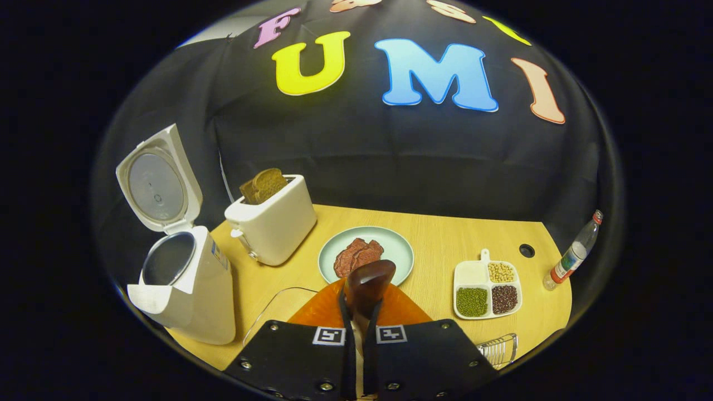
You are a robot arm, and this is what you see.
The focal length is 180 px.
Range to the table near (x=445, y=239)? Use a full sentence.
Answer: From where the picture was taken, the table near (x=445, y=239) is about 41.7 centimetres away.
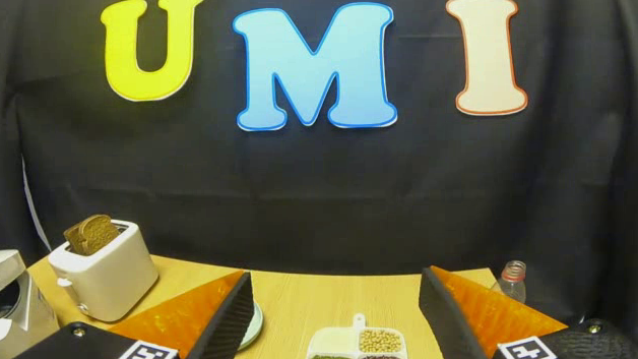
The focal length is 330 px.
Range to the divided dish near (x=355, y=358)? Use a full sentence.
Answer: From where the picture was taken, the divided dish near (x=355, y=358) is about 46.0 centimetres away.
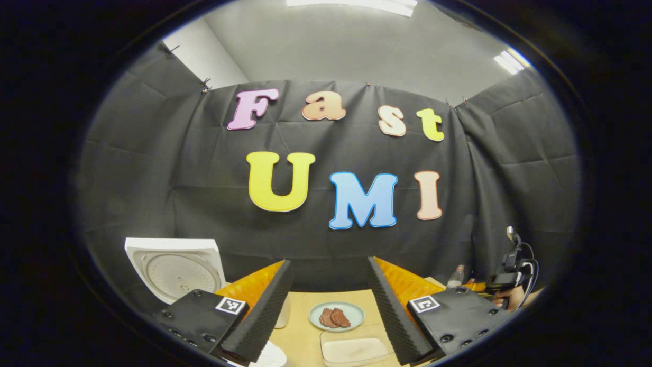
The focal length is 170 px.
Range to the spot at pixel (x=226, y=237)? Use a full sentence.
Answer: From where the picture was taken, the spot at pixel (x=226, y=237) is about 74.7 centimetres away.
